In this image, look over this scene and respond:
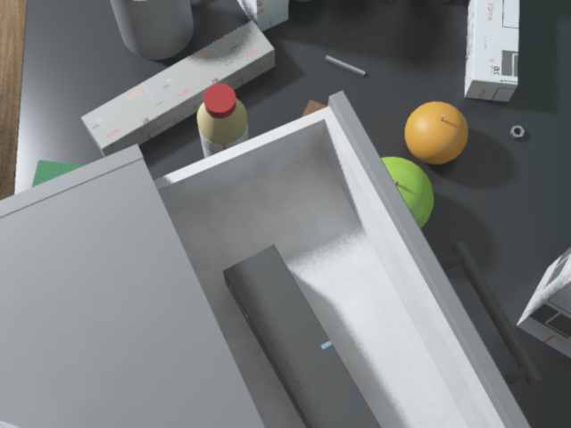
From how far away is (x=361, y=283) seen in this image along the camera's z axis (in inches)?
25.70

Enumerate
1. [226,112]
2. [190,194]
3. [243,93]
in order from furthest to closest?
[243,93] > [226,112] > [190,194]

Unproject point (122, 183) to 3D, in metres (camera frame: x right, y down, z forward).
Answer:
(-0.114, -0.022, 0.588)

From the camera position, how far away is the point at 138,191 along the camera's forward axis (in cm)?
58.6

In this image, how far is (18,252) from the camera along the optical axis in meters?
0.570

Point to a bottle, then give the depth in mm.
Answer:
[221, 120], 790 mm

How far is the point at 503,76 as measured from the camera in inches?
34.91

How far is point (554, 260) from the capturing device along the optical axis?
85.9 cm

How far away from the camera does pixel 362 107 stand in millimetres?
917

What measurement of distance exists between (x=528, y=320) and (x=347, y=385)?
28.7 centimetres

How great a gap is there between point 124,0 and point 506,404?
53.6cm

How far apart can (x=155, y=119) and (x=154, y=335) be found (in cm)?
37.0

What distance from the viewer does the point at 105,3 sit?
37.80 inches

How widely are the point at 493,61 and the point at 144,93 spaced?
372 mm

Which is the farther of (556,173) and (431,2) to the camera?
(431,2)

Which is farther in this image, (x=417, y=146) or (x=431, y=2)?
(x=431, y=2)

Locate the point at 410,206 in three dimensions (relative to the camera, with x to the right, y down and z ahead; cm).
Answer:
(12.0, -0.7, 80.3)

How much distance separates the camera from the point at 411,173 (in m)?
0.812
